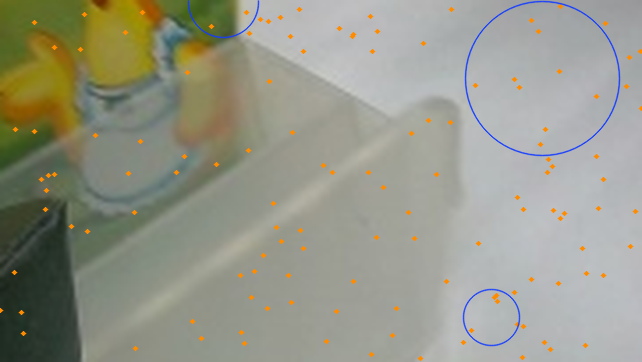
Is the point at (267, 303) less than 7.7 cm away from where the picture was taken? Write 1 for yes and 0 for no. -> 0
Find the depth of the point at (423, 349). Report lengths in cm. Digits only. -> 20.8
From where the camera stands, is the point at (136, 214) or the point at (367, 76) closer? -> point at (136, 214)
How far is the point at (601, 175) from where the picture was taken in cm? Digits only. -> 25.3
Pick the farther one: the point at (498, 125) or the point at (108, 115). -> point at (498, 125)
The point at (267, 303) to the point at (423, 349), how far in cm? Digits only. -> 7.5
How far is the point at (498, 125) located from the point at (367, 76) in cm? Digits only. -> 6.0
